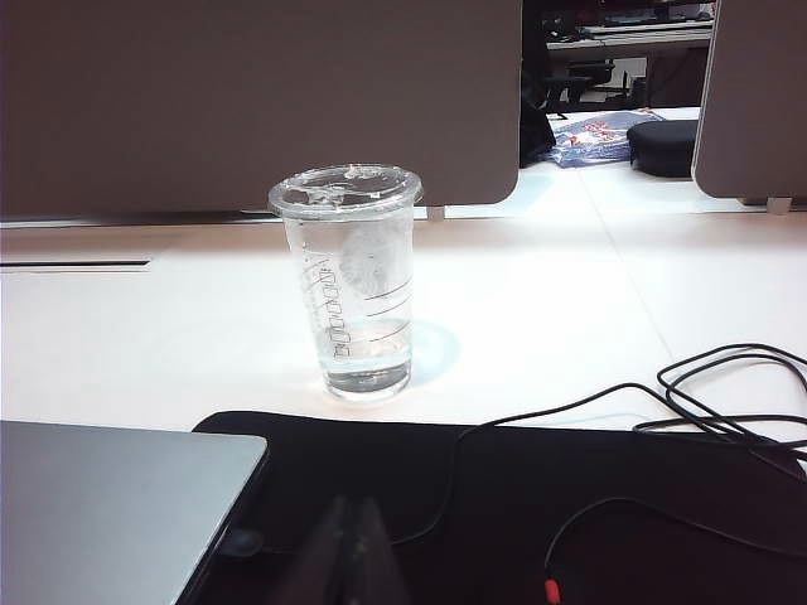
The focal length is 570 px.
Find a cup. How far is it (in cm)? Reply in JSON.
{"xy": [346, 214], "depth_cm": 32.7}
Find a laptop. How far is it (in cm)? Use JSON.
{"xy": [116, 513], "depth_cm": 29.0}
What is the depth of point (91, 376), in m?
0.456
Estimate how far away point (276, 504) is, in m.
0.309
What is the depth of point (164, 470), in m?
0.316
